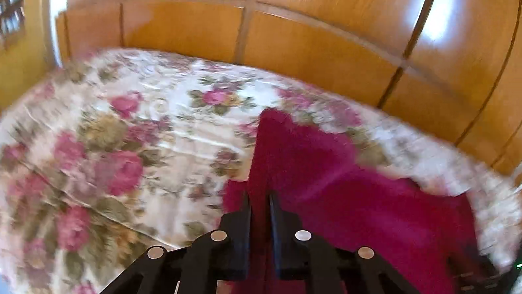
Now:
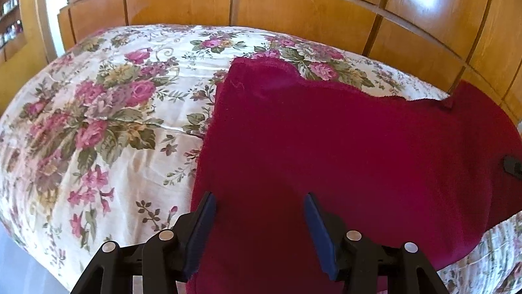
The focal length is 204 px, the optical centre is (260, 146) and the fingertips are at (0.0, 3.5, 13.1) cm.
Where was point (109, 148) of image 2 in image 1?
[98, 261]
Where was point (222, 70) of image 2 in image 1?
[227, 147]
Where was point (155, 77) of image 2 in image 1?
[144, 148]
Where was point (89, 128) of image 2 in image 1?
[71, 217]
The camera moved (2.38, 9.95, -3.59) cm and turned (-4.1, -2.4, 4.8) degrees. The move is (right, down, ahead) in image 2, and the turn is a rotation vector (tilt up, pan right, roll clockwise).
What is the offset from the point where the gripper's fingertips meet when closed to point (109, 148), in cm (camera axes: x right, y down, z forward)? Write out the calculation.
In image 1: (98, 261)
Lens distortion: too large to triangulate
Depth by eye ≈ 16.5 cm
Right of the camera ≈ -15.2 cm
Down from the camera ≈ 0.1 cm
Offset = (right, down, depth) − fingertips = (-15.2, 0.1, 16.5) − (0.0, 3.5, 13.1) = (-15.2, -3.4, 3.4) cm
Between the fingers? no
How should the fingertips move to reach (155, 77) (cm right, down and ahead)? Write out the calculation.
In image 1: (144, 148)
Lens distortion: too large to triangulate
Depth by eye ≈ 25.7 cm
Right of the camera ≈ -15.3 cm
Down from the camera ≈ -10.2 cm
Offset = (right, down, depth) − fingertips = (-15.3, -10.2, 25.7) − (0.0, 3.5, 13.1) = (-15.3, -13.7, 12.6) cm
Between the fingers? no
